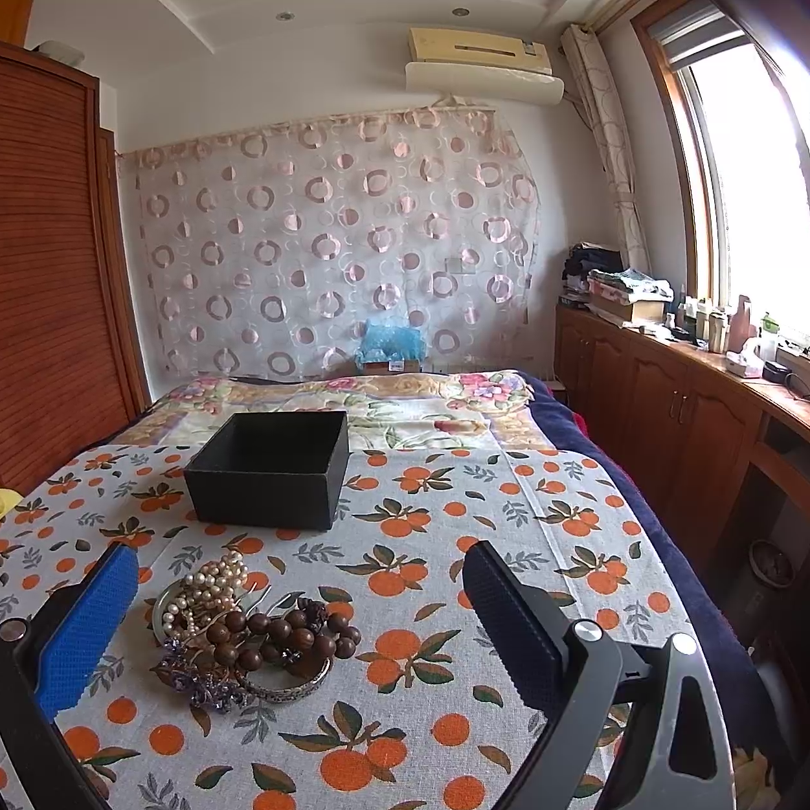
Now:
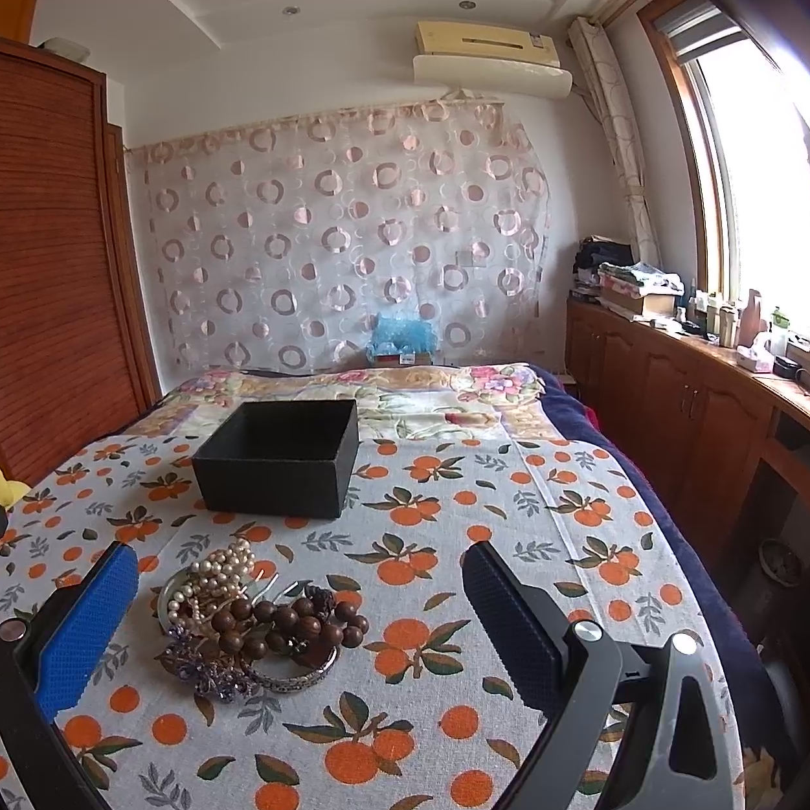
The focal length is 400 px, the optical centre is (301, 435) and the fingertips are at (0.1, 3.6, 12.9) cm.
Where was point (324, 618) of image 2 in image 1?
[317, 630]
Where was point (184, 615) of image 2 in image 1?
[178, 627]
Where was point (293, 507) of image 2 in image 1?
[284, 519]
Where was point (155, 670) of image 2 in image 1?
[151, 681]
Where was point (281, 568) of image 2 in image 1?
[274, 580]
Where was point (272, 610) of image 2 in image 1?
[266, 623]
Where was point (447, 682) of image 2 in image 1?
[438, 690]
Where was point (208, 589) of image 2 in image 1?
[202, 601]
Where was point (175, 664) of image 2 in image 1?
[170, 676]
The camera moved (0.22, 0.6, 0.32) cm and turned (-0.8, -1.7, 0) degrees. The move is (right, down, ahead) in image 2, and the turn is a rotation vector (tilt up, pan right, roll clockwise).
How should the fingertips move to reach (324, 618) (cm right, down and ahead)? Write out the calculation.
Match in image 1: (317, 630)
Lens distortion: too large to triangulate
Depth by eye ≈ 21.1 cm
Right of the camera ≈ 1.3 cm
Down from the camera ≈ 10.5 cm
From the fingertips = (right, down, depth) − fingertips = (1.3, 10.5, 21.1) − (0.1, 3.6, 12.9) = (1.2, 6.9, 8.2) cm
Between the fingers? no
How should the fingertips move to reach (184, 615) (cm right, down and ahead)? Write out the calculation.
Match in image 1: (178, 627)
Lens distortion: too large to triangulate
Depth by eye ≈ 24.2 cm
Right of the camera ≈ -7.9 cm
Down from the camera ≈ 12.1 cm
From the fingertips = (right, down, depth) − fingertips = (-7.9, 12.1, 24.2) − (0.1, 3.6, 12.9) = (-8.0, 8.5, 11.3) cm
Between the fingers? no
